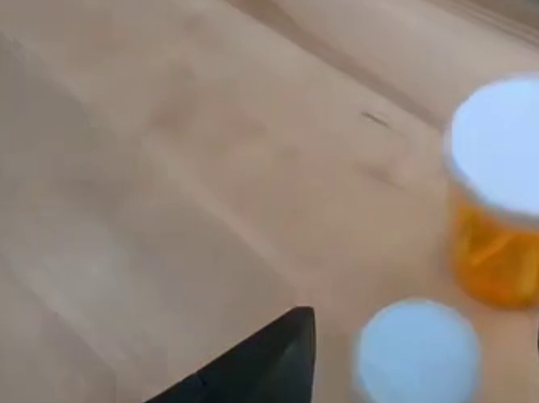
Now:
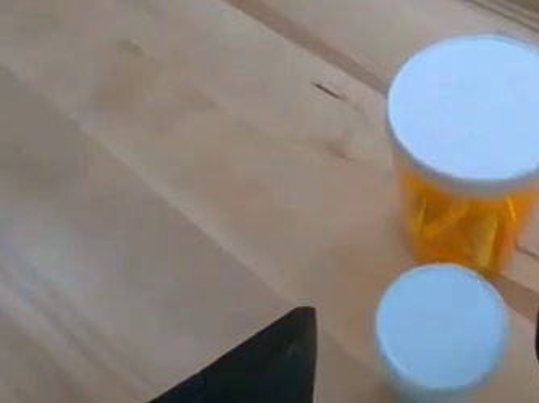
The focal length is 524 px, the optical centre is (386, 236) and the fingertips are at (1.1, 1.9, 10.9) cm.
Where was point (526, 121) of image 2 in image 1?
out of view
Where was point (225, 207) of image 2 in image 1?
[274, 227]
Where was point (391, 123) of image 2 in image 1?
[452, 158]
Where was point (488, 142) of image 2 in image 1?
out of view
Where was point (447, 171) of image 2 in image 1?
[499, 203]
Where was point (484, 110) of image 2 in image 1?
out of view
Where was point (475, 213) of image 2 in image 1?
[520, 244]
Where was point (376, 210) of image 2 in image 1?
[422, 232]
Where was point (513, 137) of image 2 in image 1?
out of view
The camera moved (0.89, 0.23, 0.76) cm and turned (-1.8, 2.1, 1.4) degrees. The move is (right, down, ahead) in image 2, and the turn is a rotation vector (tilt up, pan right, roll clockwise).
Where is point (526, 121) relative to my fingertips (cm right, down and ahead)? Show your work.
In image 1: out of view, so can't triangulate
Depth ≈ 12.0 cm
Right of the camera = (x - centre x) * depth / focal length = (526 - 386) * 12.0 / 524 = 3.2 cm
Down from the camera = (y - centre y) * depth / focal length = (121 - 236) * 12.0 / 524 = -2.6 cm
Offset = (right, down, depth) - fingertips = (3.2, -2.6, 12.0) - (1.1, 1.9, 10.9) = (2.1, -4.5, 1.1) cm
Between the fingers? no
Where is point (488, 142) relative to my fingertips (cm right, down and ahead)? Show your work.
In image 1: out of view, so can't triangulate
Depth ≈ 11.8 cm
Right of the camera = (x - centre x) * depth / focal length = (488 - 386) * 11.8 / 524 = 2.3 cm
Down from the camera = (y - centre y) * depth / focal length = (142 - 236) * 11.8 / 524 = -2.1 cm
Offset = (right, down, depth) - fingertips = (2.3, -2.1, 11.8) - (1.1, 1.9, 10.9) = (1.2, -4.0, 0.9) cm
Between the fingers? no
